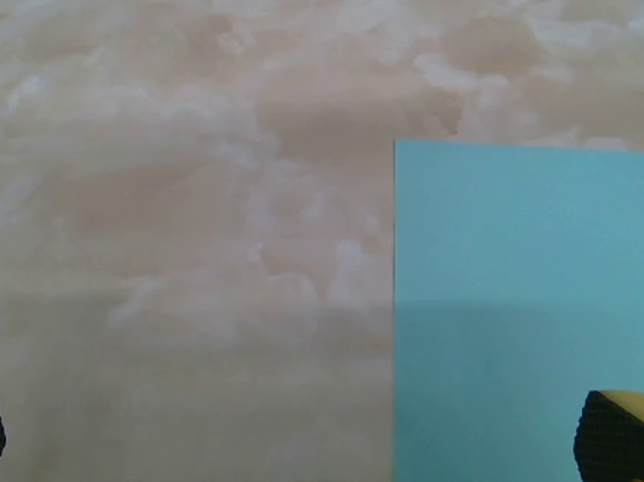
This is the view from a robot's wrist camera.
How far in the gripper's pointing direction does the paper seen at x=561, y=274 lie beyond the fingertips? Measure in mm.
Approx. 72 mm.
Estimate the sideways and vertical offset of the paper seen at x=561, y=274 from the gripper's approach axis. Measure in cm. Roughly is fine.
8 cm right, 2 cm down.
